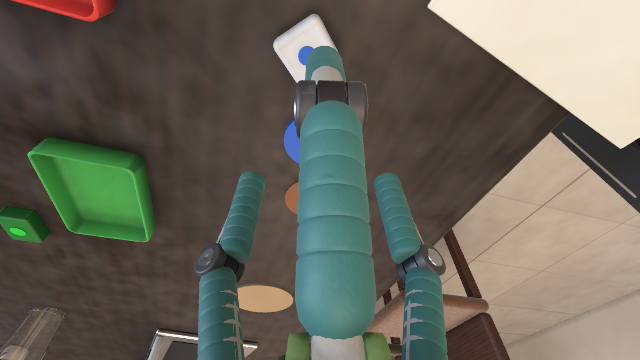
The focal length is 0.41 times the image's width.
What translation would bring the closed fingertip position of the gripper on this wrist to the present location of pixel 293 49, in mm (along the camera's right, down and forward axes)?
(-20, -87, 73)

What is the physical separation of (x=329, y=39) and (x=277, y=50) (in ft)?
0.13

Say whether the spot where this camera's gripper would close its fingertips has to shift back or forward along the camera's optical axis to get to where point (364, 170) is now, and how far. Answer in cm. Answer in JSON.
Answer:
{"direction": "back", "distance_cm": 7.6}

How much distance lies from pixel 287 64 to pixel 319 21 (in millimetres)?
38

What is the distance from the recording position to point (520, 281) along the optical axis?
2156mm

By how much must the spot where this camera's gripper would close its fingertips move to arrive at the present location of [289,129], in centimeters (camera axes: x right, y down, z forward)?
(-2.9, -3.8, 13.0)

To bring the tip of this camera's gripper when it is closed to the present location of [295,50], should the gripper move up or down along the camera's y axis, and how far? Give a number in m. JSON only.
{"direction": "up", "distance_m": 0.086}

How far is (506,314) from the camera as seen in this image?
2.62m

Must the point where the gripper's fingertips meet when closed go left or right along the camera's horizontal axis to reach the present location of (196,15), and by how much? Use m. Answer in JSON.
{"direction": "left", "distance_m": 0.090}

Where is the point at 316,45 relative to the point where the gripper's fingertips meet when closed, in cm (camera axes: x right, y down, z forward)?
(-0.3, -8.9, 7.1)

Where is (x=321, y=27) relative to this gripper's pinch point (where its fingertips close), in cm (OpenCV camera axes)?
(0.0, -9.8, 6.4)

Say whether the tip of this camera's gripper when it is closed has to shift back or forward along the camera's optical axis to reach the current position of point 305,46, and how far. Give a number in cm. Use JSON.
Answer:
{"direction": "forward", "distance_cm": 7.1}

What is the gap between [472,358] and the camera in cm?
127.4

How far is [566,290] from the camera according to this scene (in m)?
2.28

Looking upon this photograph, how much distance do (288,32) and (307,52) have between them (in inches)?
0.74

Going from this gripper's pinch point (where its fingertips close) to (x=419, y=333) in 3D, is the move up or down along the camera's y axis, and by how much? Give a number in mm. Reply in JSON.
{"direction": "down", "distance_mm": 59}

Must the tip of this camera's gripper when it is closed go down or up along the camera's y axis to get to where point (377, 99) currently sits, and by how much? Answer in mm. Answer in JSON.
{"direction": "up", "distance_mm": 63}

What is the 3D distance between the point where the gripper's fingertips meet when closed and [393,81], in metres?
0.14

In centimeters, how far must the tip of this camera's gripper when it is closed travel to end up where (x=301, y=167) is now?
7.6

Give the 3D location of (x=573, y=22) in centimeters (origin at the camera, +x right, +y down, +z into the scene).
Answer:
(18.7, -11.6, 20.4)
